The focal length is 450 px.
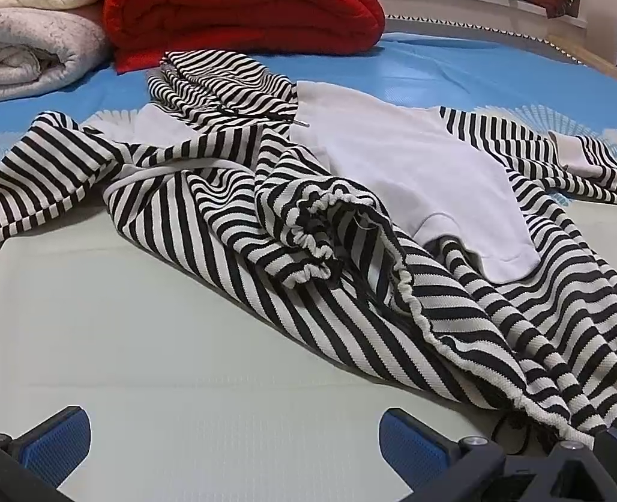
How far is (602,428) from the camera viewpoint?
192 mm

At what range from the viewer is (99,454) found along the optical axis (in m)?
0.221

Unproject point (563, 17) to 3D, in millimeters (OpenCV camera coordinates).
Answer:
(1003, -905, 1337)

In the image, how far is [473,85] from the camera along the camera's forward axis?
0.796m

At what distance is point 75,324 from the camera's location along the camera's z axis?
11.84 inches

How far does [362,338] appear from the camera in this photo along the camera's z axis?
0.929ft

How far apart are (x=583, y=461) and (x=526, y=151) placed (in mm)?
540

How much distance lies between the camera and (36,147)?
0.403 m

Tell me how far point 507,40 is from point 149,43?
110.3 centimetres

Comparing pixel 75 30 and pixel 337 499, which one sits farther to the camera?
pixel 75 30

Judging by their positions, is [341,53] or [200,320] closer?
[200,320]

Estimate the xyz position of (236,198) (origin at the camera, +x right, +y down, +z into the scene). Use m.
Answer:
(-0.058, -0.043, 0.363)

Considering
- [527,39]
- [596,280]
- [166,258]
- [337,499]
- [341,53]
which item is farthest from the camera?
[527,39]

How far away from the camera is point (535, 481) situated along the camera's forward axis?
2.92 inches

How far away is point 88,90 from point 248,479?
2.629ft

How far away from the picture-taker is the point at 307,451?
236 millimetres

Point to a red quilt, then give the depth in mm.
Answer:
[244,4], 793 mm

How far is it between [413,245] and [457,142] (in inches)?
10.76
